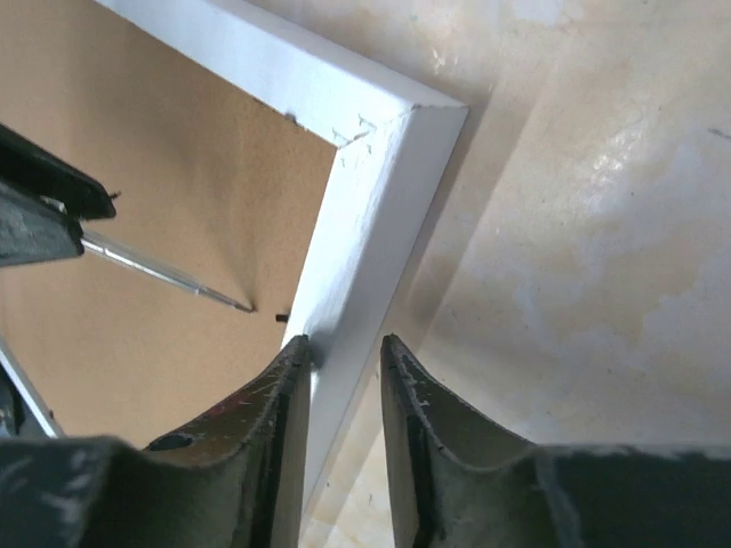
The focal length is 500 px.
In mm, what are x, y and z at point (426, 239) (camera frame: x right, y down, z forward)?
(18, -10, 144)

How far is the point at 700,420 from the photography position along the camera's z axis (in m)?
0.109

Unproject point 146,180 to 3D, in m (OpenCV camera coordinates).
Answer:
(-0.103, -0.044, 0.230)

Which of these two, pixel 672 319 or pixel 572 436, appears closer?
pixel 672 319

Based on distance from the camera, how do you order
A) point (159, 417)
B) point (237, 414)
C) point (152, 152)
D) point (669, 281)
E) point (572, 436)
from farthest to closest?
point (159, 417) → point (152, 152) → point (572, 436) → point (669, 281) → point (237, 414)

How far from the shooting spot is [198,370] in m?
0.225

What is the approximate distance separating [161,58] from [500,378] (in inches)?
7.11

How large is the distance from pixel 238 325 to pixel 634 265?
144 mm

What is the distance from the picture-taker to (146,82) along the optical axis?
0.212m

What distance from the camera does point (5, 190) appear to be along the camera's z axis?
130 mm

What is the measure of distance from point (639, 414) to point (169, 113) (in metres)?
0.199

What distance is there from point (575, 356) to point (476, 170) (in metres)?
0.053

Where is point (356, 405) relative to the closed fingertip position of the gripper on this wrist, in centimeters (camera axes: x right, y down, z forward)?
(0.2, 2.7, 3.1)

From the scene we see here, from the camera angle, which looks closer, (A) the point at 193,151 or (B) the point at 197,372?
(A) the point at 193,151

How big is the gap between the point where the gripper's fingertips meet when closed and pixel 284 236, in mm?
47

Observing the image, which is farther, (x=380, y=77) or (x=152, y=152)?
(x=152, y=152)

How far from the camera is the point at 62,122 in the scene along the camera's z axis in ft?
0.914

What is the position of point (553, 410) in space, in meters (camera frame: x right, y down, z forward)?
(0.050, 0.036, 0.131)

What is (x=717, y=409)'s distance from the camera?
0.350ft

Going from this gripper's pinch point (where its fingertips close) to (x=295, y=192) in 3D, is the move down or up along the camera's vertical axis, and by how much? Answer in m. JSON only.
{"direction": "up", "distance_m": 0.049}

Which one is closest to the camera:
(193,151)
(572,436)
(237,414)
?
(237,414)

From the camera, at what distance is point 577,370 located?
0.125m

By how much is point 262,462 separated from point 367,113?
0.080m

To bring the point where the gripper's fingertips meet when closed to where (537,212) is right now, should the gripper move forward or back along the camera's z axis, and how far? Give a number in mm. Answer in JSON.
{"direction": "back", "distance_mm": 27}

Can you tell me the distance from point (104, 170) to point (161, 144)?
0.063 m

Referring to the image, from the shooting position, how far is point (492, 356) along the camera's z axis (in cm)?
13.9

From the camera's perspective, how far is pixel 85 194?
149 mm
